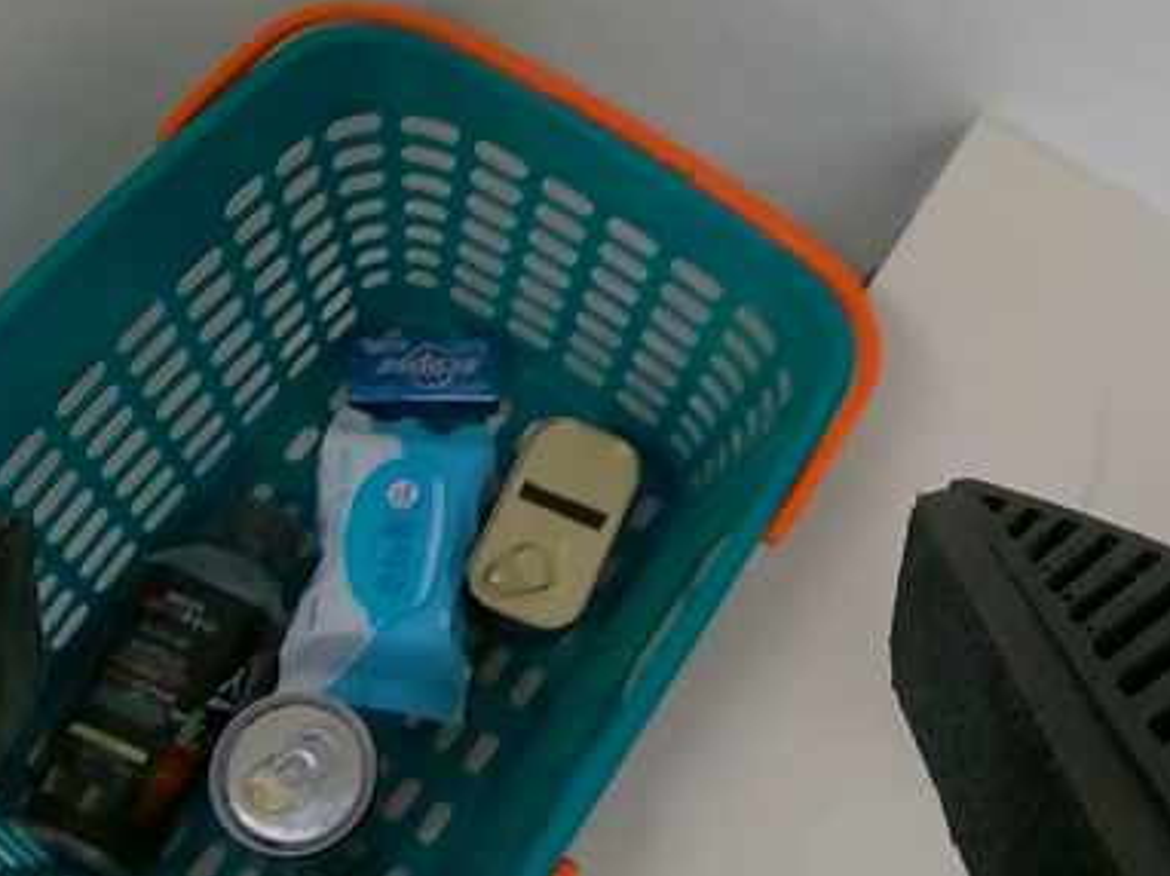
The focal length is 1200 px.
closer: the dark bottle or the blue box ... the dark bottle
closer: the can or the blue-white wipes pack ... the can
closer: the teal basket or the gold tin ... the teal basket
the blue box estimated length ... 74 millimetres
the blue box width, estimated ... 43 millimetres
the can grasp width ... 56 millimetres
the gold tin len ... 99 millimetres
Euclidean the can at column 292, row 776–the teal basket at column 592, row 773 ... 105 millimetres
